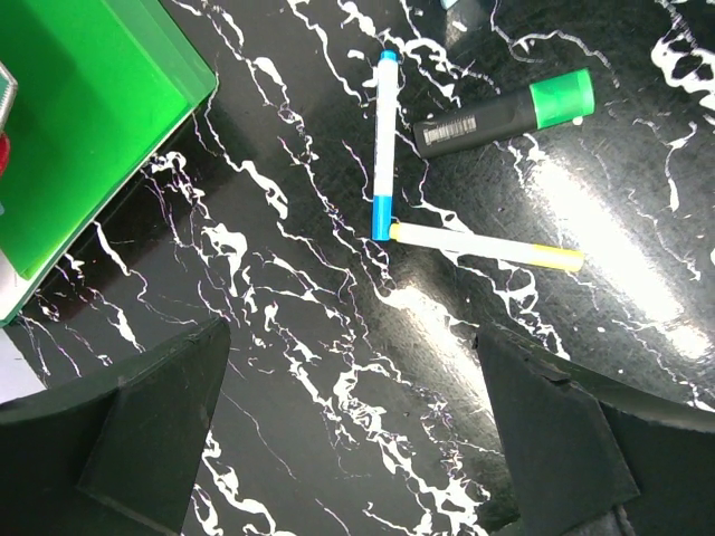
With pixel x increasing to the right, is the yellow-capped marker at x=486, y=247's x-coordinate minus the image centre's x positive or negative?
=> Positive.
Suppose the image were accidentally flipped left-to-right. On which side of centre would the yellow-capped marker at x=486, y=247 then be, right or left?
=> Left.
Would a small pan to the left move the green cap at x=563, y=98 closer to the edge of the picture?
=> Yes.
If you tore the picture into two strips with a vertical tear separating the blue-capped marker at x=384, y=145 from the green cap at x=563, y=98, which strip would the green cap at x=563, y=98 be on, the left or right strip?
=> Right.
Which of the yellow-capped marker at x=486, y=247 or the blue-capped marker at x=384, y=145 has the larger y coordinate if y increases upward in the image?
=> The blue-capped marker.
